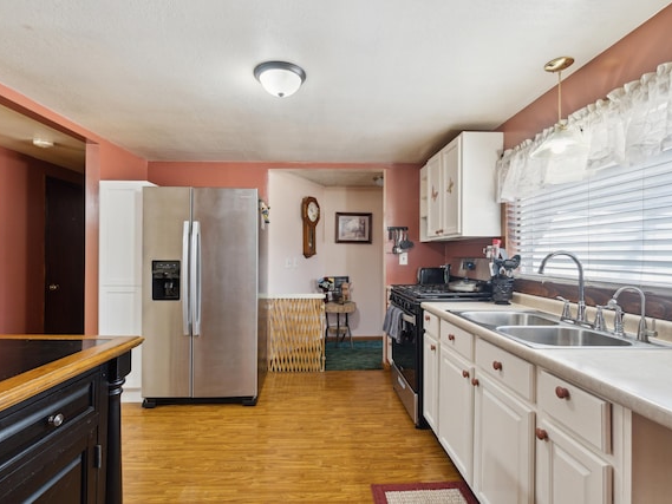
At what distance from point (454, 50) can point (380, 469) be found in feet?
7.51

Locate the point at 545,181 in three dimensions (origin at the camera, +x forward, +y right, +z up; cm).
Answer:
(190, 119, 41)

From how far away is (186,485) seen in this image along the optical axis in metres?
1.75

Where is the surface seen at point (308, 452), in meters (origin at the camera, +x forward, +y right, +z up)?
(2.04, -0.17, -1.26)

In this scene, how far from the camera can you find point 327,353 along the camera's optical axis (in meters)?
4.09

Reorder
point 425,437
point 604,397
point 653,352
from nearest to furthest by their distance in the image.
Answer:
point 604,397
point 653,352
point 425,437

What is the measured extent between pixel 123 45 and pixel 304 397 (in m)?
2.70

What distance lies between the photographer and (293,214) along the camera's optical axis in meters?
4.13

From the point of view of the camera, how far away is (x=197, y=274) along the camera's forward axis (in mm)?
2590

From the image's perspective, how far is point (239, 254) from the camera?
2660mm

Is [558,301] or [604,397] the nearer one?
[604,397]

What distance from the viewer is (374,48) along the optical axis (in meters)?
1.58

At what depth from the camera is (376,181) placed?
436 centimetres

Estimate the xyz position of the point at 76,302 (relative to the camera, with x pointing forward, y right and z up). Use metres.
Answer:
(3.92, -3.21, -0.63)

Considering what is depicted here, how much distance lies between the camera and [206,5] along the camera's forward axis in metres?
1.30

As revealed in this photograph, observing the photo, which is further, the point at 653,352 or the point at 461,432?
the point at 461,432

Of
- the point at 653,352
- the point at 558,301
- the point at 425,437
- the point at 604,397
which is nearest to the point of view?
the point at 604,397

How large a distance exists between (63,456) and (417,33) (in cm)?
206

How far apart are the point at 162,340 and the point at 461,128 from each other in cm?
296

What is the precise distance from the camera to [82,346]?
1180 mm

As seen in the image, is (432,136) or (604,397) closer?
(604,397)

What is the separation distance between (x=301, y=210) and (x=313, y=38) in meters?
2.79

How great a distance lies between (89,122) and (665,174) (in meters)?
3.48
